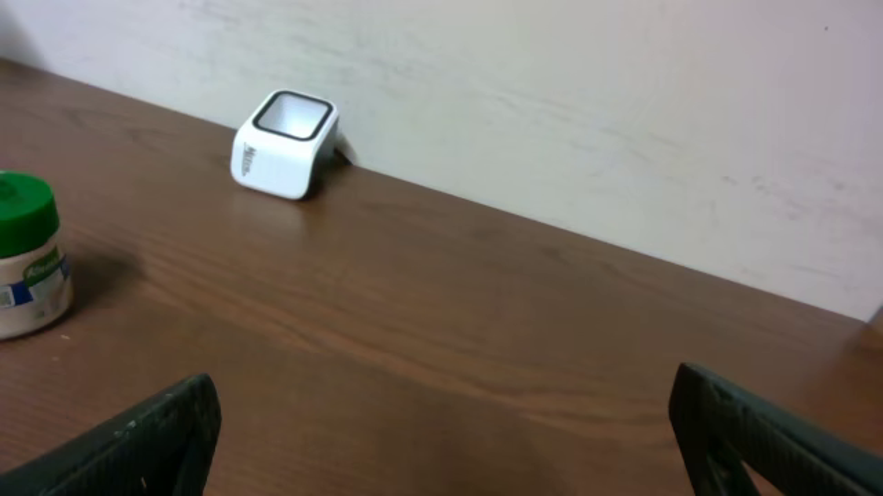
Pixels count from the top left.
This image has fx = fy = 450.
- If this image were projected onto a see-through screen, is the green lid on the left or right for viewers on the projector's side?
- Left.
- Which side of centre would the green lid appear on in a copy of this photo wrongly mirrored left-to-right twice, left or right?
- Left.
